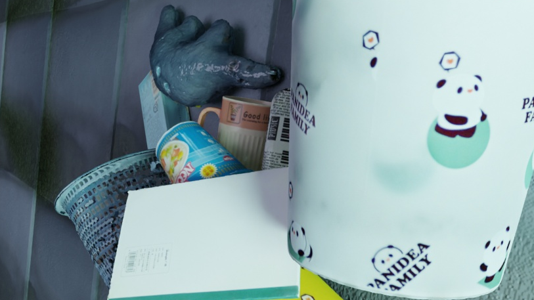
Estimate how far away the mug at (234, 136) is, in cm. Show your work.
Edge pixels: (248, 98), (248, 168)
True size ≈ 9.4 cm
Size in the image = 168 − 98 = 70 px
Focal length ≈ 600 px
Distance from the camera = focal length × true size ÷ size in the image = 600 × 9.4 ÷ 70 = 80.6 cm
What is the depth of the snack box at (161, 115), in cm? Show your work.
Edge pixels: (148, 72), (188, 121)
True size ≈ 10.7 cm
Size in the image = √((188 − 148)² + (121 − 72)²) = 63 px
Distance from the camera = focal length × true size ÷ size in the image = 600 × 10.7 ÷ 63 = 101.9 cm
